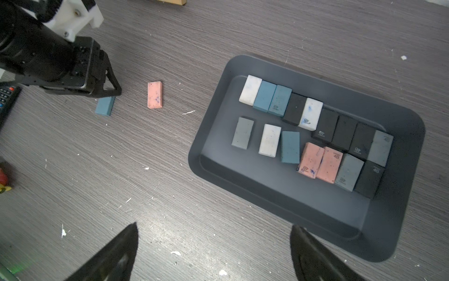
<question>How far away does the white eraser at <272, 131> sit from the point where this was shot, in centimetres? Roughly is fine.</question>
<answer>Roughly 24 cm</answer>
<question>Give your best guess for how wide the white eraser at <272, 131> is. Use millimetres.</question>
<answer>Roughly 26 mm</answer>
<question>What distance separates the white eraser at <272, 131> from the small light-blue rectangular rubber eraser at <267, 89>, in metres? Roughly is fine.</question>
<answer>Roughly 0.06 m</answer>
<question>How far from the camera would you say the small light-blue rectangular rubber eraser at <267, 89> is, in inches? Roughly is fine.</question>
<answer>Roughly 10 in</answer>
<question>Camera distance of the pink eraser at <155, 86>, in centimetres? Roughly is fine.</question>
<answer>Roughly 29 cm</answer>
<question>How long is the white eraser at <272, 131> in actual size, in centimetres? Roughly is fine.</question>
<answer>Roughly 5 cm</answer>
